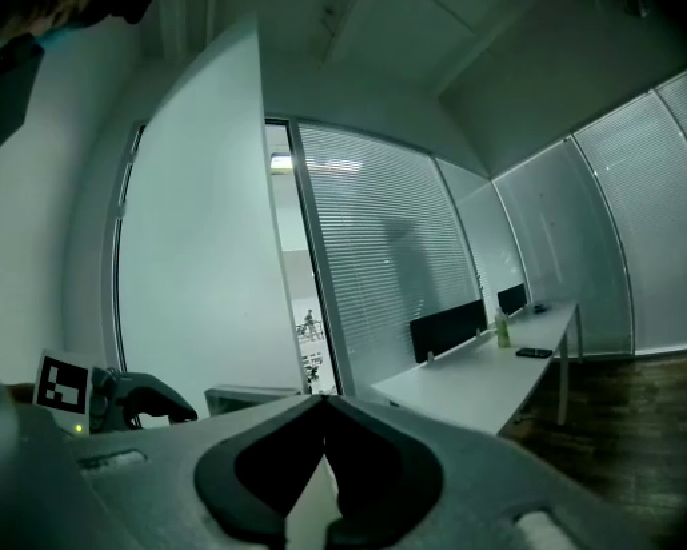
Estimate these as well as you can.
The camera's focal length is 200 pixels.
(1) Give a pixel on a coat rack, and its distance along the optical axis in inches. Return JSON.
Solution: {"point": null, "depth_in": null}
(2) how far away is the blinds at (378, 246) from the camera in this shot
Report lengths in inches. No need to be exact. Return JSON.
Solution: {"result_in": 43}
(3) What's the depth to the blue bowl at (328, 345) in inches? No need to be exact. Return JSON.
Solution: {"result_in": null}
